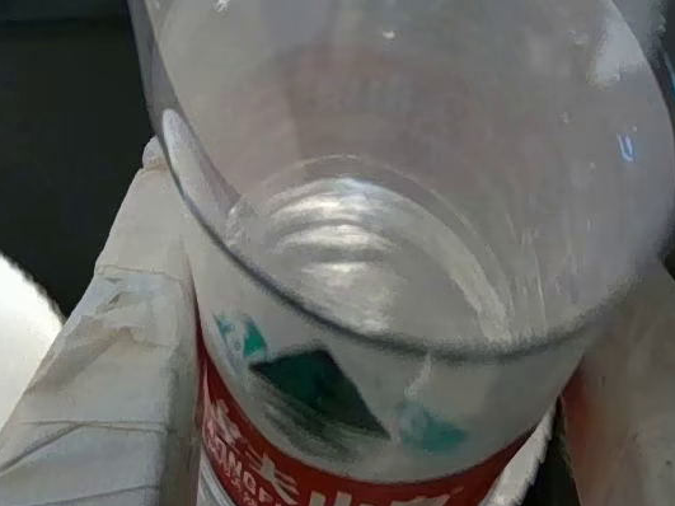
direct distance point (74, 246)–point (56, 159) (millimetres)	27
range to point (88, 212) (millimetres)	217
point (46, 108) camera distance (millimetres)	228
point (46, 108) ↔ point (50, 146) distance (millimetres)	13
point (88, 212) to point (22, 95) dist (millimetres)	43
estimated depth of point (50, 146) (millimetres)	223
